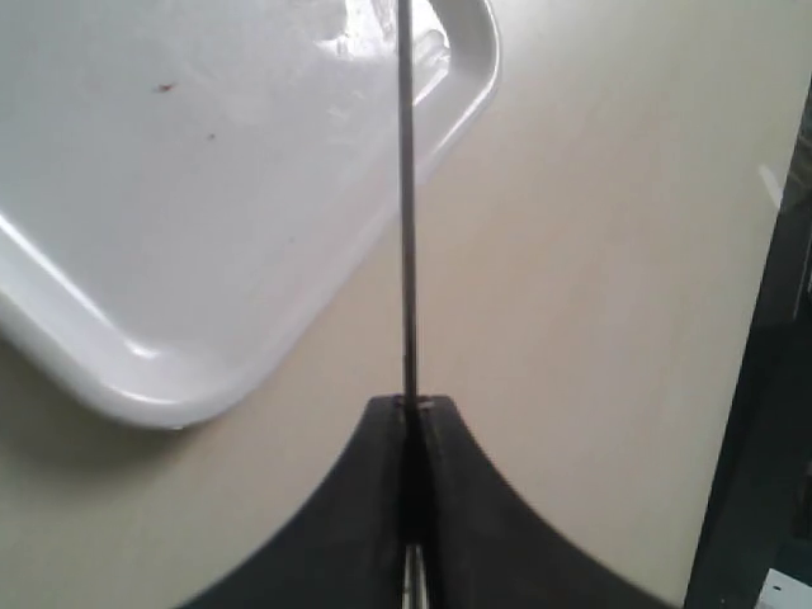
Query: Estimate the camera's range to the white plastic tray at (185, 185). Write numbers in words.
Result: One hundred sixty millimetres.
